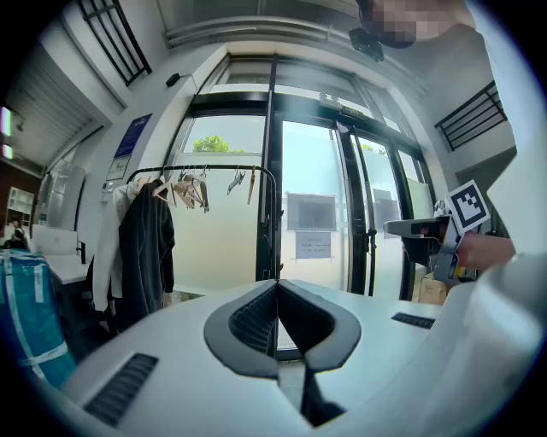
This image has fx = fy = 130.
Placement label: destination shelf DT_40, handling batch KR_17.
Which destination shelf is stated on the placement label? DT_40
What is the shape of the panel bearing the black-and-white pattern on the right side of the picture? Square
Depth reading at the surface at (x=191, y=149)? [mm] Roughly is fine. 1088 mm
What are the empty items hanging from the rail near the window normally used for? Hanging clothes
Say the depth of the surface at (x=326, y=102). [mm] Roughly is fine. 1145 mm
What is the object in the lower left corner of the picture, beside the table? A blue bag or wrapped package
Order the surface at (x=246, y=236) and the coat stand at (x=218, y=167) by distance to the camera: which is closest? the coat stand at (x=218, y=167)
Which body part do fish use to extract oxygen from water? Fish use their gills to extract oxygen from water.
